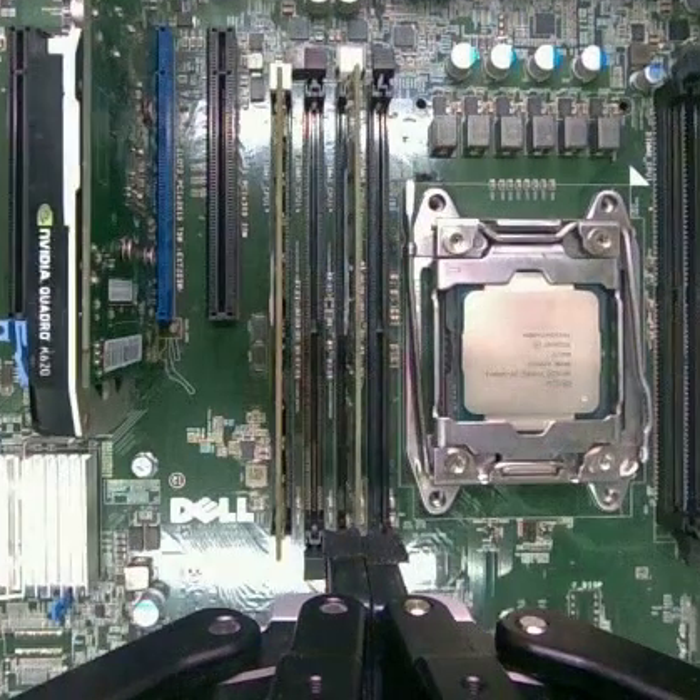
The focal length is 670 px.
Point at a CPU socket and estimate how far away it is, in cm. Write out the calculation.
Pixel: (532, 339)
Endpoints: (526, 220), (528, 484)
Apparent span = √((528 − 526)² + (484 − 220)²) = 264 px
Actual span ≈ 8.3 cm
Depth = focal length × actual span / apparent span = 670 × 8.3 / 264 = 21.1 cm
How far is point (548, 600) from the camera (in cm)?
21.2
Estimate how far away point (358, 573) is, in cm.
13.7
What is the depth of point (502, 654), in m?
0.10
